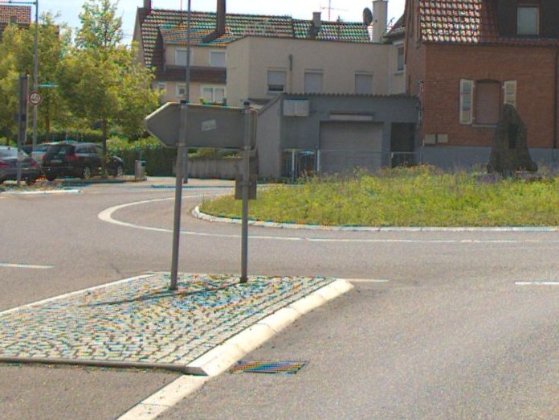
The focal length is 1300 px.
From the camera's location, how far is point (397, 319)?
1107 centimetres

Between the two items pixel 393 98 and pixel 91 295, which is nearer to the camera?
pixel 91 295

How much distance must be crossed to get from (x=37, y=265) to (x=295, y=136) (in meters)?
32.0

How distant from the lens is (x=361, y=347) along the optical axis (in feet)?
31.5

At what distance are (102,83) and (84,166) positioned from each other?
374cm

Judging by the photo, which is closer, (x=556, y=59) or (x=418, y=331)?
(x=418, y=331)

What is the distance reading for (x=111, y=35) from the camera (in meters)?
52.4

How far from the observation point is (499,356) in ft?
29.8

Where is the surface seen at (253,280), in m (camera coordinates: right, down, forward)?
(-0.26, 0.67, 13.16)

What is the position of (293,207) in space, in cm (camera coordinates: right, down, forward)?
(28, -6, 2558)

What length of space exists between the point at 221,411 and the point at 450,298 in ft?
17.9

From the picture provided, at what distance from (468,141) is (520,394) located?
38246 mm

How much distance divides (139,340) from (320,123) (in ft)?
127

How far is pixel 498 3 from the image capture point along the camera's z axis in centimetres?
4582

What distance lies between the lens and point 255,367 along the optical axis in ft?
29.5

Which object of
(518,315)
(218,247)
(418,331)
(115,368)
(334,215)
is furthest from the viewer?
(334,215)

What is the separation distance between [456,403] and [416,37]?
4174 centimetres

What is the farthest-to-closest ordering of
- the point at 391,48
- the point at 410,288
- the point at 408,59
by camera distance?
the point at 391,48
the point at 408,59
the point at 410,288

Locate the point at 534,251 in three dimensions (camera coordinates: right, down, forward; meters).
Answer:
(3.49, 0.54, 17.60)

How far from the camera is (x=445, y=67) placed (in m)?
45.4

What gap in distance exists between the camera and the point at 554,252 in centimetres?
1754

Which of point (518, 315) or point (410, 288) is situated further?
point (410, 288)

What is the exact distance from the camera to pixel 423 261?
648 inches
